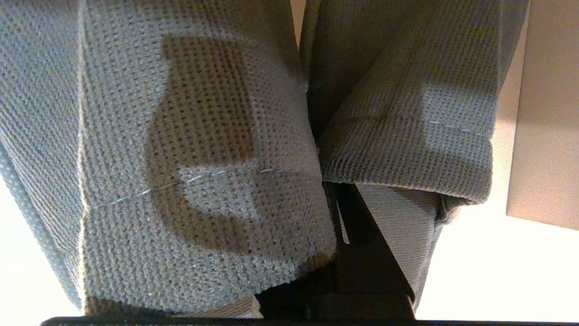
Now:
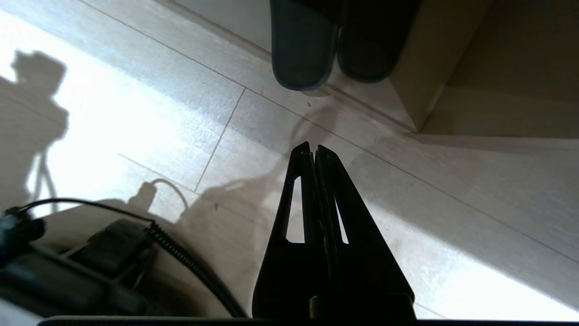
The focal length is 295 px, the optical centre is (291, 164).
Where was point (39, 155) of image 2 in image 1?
out of view
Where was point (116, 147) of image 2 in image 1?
out of view
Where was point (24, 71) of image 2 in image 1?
out of view
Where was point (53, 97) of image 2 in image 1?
out of view
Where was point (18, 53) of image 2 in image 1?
out of view
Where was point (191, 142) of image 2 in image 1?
out of view
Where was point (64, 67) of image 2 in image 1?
out of view
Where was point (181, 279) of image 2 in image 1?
out of view
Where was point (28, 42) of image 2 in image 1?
out of view
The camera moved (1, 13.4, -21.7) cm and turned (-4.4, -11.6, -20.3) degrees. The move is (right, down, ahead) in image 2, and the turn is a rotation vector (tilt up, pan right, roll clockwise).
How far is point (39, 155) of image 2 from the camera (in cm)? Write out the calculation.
In image 1: out of view, so can't triangulate
Depth ≈ 50.2 cm
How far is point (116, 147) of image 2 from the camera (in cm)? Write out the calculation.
In image 1: out of view, so can't triangulate
Depth ≈ 49.8 cm
